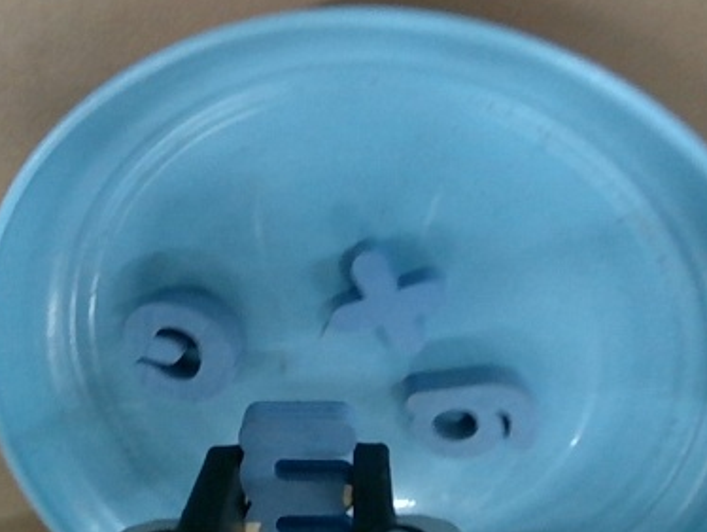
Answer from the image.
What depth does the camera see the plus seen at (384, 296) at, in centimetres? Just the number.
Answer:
18.0
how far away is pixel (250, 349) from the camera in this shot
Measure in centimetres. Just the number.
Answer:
19.9
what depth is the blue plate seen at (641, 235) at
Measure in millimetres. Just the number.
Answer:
165
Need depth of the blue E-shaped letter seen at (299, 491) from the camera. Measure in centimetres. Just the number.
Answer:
14.7
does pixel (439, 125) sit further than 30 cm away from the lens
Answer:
no
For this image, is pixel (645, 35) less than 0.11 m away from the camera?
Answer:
no
